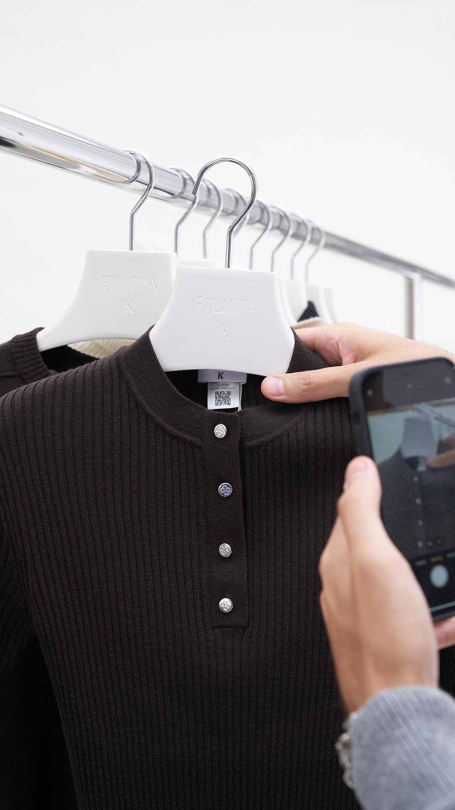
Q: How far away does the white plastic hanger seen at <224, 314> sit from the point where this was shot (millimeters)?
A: About 789 millimeters.
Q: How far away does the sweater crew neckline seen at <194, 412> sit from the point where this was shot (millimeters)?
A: About 781 millimeters.
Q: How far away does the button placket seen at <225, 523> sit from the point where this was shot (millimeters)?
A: About 773 millimeters.
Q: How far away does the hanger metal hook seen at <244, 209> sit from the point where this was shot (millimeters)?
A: About 892 millimeters.
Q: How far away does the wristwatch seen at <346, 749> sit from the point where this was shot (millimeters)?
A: About 536 millimeters.
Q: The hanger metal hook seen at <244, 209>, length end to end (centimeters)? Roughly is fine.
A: About 11 centimeters.
